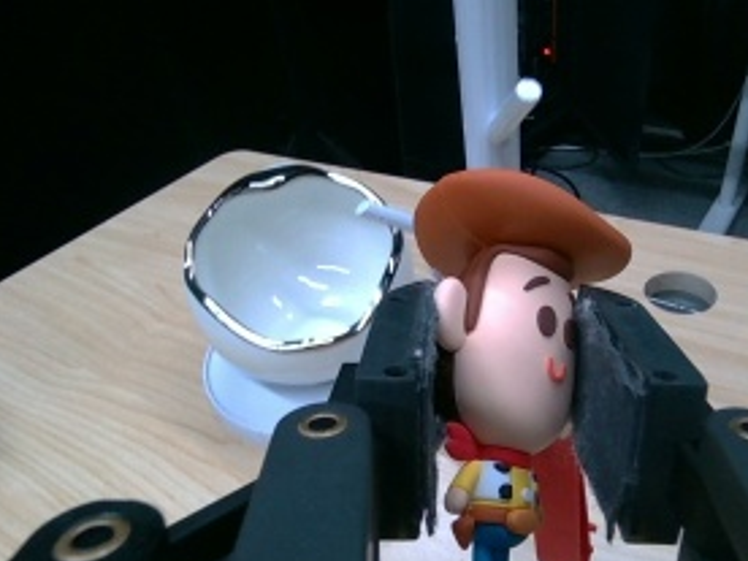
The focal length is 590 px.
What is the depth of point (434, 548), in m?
0.290
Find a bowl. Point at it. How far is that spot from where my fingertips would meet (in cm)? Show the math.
Where the fingertips would meet: at (503, 348), depth ≈ 11.2 cm
Bowl: at (291, 280), depth ≈ 39.7 cm
Forward = object depth - fingertip depth = 39.7 - 11.2 = 28.5 cm
Right of the fingertips ≈ -12.0 cm
Down from the fingertips ≈ -2.9 cm
Straight-line distance = √(forward² + right² + down²) = √(28.5² + (-12.0)² + (-2.9)²) = 31.1 cm
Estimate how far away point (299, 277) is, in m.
0.400
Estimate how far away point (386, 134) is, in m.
1.730
